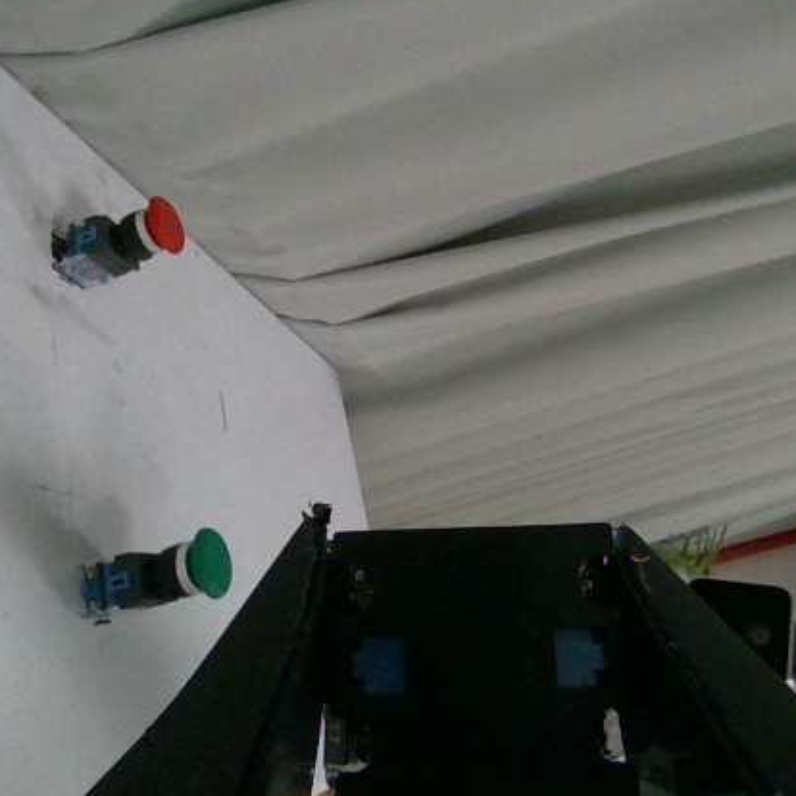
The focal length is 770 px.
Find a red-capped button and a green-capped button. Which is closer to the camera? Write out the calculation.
Red-capped button: at (164, 223), depth ~ 48.0 cm
Green-capped button: at (210, 570), depth ~ 41.4 cm
Compare the depths: 41.4 < 48.0
Closer: green-capped button
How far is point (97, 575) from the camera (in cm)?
41.7
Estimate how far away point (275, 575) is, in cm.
8.5
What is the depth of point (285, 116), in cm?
54.4
